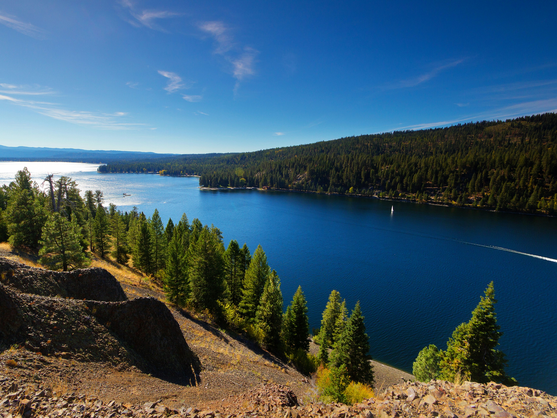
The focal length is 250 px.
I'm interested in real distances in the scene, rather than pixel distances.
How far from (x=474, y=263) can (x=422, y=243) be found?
1350 cm

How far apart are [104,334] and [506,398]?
681 inches

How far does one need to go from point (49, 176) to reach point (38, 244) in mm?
12954

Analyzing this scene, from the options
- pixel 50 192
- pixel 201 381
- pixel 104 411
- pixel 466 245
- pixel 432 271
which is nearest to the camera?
pixel 104 411

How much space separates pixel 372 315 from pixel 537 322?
21.3 m

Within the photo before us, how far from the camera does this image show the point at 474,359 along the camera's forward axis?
19.7 metres

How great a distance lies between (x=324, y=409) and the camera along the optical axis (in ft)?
32.2

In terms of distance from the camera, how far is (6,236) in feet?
103

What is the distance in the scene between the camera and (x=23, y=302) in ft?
34.7

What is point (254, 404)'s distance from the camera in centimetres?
1032

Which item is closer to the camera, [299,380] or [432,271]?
[299,380]

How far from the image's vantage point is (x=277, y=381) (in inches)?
713

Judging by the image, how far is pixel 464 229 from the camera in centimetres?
7941

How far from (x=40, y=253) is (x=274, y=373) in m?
24.3

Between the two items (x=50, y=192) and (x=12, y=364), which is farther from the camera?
(x=50, y=192)

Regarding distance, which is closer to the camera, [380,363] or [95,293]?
[95,293]

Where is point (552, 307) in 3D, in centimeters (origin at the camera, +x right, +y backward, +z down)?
(3934, -3739, 1431)

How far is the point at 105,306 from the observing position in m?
13.4

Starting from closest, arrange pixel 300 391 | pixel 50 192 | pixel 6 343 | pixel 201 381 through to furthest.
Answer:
pixel 6 343
pixel 201 381
pixel 300 391
pixel 50 192

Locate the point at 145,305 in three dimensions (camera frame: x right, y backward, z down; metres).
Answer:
(-7.97, -14.80, 5.80)

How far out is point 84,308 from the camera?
12.7 metres

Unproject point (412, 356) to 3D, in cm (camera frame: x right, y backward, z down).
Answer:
(1480, -2834, 1641)

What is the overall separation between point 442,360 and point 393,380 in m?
5.39
